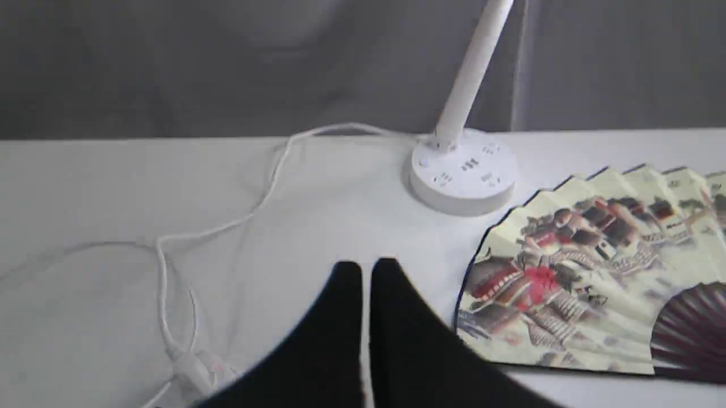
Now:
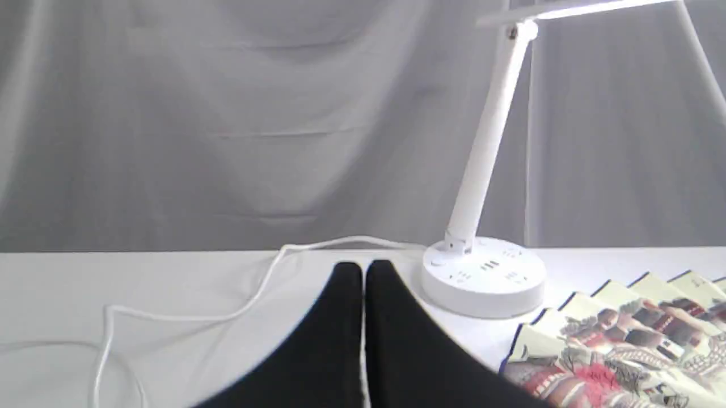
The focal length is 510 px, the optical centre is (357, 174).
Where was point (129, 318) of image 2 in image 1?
[164, 215]
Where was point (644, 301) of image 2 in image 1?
[596, 200]
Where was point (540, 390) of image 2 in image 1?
[495, 288]
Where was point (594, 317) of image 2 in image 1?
[551, 215]
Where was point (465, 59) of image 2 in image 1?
out of view
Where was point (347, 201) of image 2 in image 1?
[343, 37]
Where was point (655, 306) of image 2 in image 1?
[605, 204]
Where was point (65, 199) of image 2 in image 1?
[59, 34]
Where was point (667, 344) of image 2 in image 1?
[603, 245]
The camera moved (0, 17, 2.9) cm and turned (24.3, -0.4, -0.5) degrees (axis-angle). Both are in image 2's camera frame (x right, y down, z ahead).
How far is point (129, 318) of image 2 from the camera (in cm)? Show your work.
In image 1: (164, 215)
Lens distortion: small
With the camera's turn undone = (164, 215) rotated by (-24.3, 0.4, 0.5) degrees = (140, 453)
Disparity in y = 453 - 318 = 135 px
Pixels from centre = 453 - 174 = 279 px
Depth = (focal length × move down - pixels from centre × move ahead) / disparity = (510 × 17 - 279 × 2.9) / 135 = (8670 - 809.1) / 135 = 7860.9 / 135 = 58.2 cm
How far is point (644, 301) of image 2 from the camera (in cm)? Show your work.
In image 1: (596, 200)
Lens distortion: small
With the camera's turn undone = (596, 200) rotated by (-24.3, 0.4, 0.5) degrees = (629, 439)
Disparity in y = 439 - 301 = 138 px
Pixels from centre = 439 - 174 = 265 px
Depth = (focal length × move down - pixels from centre × move ahead) / disparity = (510 × 17 - 265 × 2.9) / 138 = (8670 - 768.5) / 138 = 7901.5 / 138 = 57.3 cm
